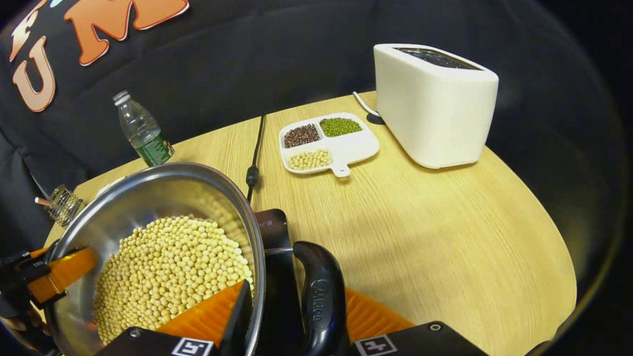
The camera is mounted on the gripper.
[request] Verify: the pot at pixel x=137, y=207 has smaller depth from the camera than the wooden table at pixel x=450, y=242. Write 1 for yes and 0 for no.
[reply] 1
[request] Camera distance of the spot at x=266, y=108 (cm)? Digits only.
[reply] 61.0
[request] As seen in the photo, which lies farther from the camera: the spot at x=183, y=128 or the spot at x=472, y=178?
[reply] spot at x=183, y=128
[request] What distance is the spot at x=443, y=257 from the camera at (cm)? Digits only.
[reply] 22.2
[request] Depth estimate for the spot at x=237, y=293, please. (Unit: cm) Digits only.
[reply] 10.7
